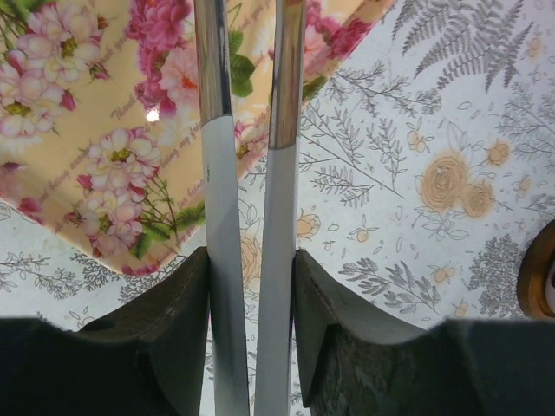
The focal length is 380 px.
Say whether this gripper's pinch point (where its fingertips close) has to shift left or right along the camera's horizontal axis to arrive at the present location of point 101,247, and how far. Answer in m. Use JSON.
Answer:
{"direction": "left", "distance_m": 0.084}

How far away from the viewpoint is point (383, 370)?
1.96 inches

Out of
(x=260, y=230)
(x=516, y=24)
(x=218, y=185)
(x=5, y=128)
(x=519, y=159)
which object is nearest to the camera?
(x=218, y=185)

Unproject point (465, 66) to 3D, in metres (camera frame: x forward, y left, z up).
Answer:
(0.272, -0.132, 0.100)

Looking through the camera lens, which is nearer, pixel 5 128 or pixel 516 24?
pixel 5 128

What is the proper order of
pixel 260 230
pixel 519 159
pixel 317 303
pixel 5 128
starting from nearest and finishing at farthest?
pixel 317 303
pixel 5 128
pixel 260 230
pixel 519 159

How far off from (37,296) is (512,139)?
0.352m

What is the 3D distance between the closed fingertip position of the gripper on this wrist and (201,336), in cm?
4.3

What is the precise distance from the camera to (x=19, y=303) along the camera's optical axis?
195mm

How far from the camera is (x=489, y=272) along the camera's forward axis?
0.334m

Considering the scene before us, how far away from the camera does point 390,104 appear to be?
0.256 metres

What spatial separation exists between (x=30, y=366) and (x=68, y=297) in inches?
7.86

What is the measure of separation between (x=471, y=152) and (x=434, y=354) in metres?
0.292

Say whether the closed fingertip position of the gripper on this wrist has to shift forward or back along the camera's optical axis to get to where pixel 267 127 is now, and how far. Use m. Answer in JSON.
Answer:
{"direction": "forward", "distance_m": 0.067}

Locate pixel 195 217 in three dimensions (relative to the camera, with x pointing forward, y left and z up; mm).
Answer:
(209, 46, -6)

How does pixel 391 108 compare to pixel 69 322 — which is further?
pixel 391 108

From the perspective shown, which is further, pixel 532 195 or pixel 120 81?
pixel 532 195

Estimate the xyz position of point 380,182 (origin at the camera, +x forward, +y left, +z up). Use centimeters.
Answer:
(26.7, -7.1, 1.8)

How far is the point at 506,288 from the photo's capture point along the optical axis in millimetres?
348

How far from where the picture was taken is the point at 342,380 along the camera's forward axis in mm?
64

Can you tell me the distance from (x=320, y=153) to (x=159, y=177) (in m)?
0.102

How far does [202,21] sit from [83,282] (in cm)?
15.5

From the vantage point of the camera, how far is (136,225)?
207mm

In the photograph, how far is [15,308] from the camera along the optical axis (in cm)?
19.5

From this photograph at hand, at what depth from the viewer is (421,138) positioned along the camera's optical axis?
10.71 inches

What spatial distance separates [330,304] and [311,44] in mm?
179

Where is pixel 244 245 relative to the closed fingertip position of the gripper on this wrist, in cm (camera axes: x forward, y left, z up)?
(9.0, 1.1, -0.4)
